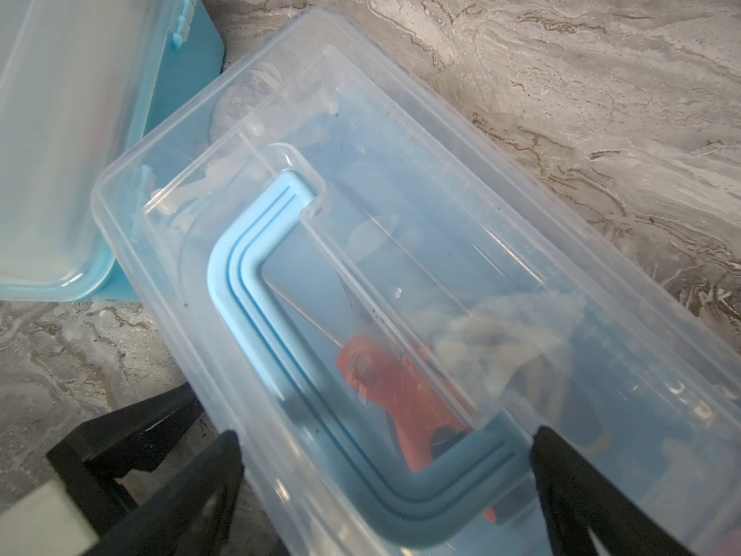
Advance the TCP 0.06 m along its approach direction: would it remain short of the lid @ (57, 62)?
yes
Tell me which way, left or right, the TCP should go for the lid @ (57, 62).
left
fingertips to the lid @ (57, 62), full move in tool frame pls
left 0.188 m; up 0.109 m; forward 0.141 m
